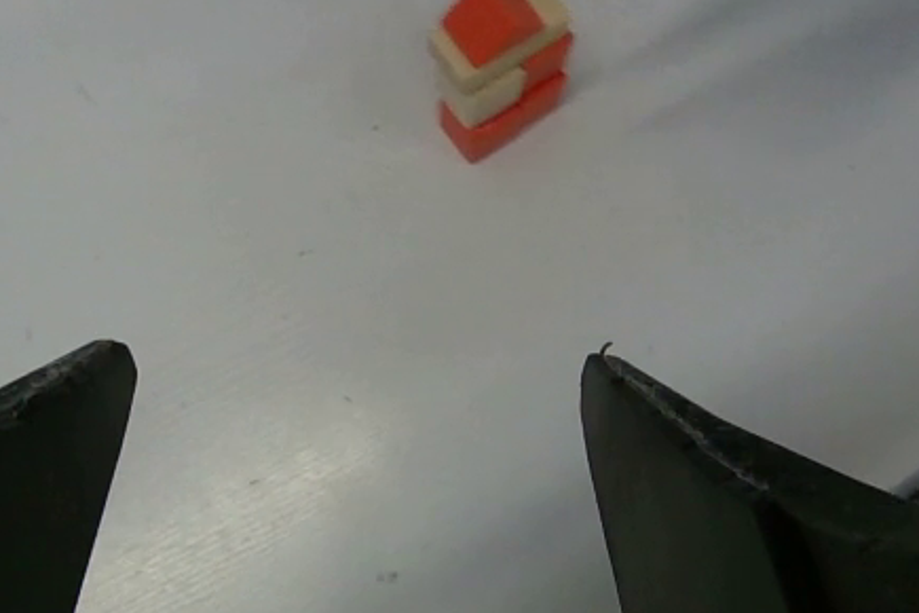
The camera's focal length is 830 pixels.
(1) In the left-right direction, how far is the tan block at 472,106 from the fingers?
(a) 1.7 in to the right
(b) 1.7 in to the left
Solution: (a) 1.7 in to the right
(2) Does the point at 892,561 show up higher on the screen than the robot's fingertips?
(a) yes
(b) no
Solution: (b) no
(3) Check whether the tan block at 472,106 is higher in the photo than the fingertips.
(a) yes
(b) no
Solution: (a) yes
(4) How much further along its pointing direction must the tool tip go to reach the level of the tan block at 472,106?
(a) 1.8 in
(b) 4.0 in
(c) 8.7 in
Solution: (c) 8.7 in
